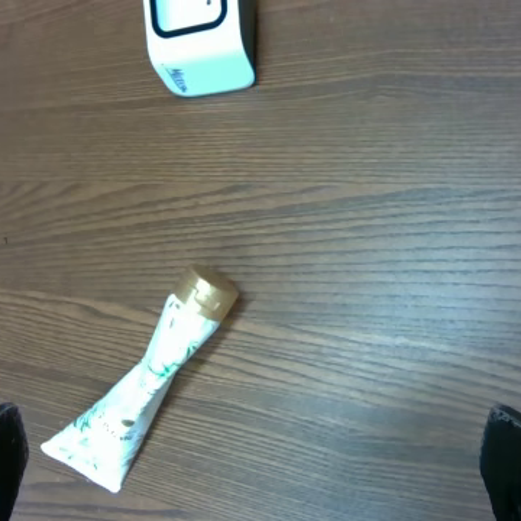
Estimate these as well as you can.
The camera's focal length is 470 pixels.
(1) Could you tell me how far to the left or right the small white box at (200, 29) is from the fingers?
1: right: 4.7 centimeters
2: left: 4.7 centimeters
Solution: 2
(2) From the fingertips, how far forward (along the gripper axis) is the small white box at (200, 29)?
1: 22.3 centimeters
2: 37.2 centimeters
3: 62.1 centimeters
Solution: 2
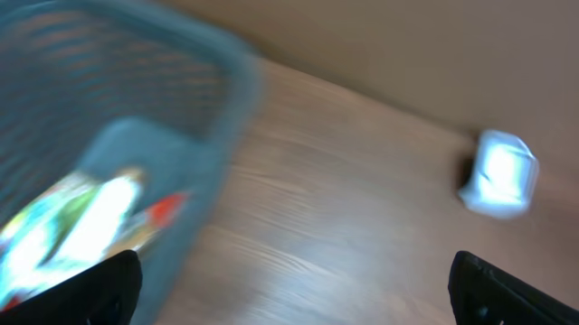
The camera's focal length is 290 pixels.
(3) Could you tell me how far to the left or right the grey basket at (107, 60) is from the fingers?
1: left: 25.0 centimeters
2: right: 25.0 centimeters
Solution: 1
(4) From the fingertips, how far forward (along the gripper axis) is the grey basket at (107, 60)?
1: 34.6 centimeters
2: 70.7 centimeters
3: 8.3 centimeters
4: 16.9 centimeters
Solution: 1
